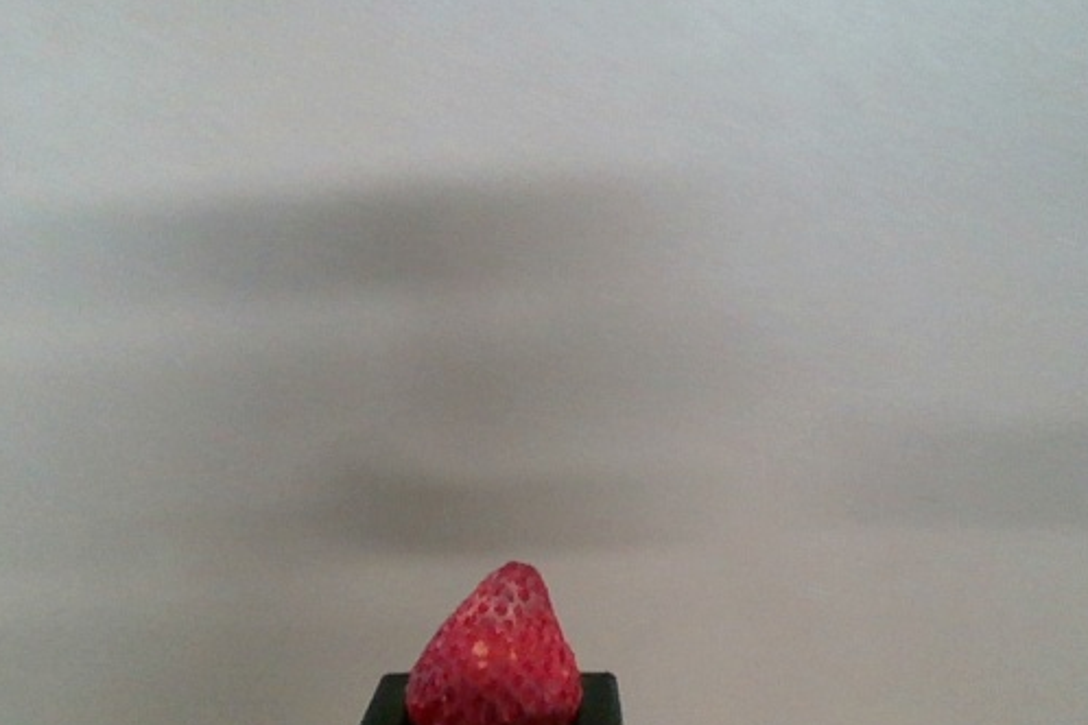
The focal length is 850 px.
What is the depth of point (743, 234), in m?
0.253
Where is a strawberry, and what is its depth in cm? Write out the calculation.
Location: (492, 684)
Endpoints: (409, 715), (574, 660)
Size in pixels = sqrt((574 - 409)^2 + (715 - 660)^2) = 174 px
Real size: about 3.0 cm
Depth = focal length * real size / size in pixels = 850 * 3.0 / 174 = 14.7 cm
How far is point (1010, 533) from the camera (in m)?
0.283
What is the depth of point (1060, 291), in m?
0.253
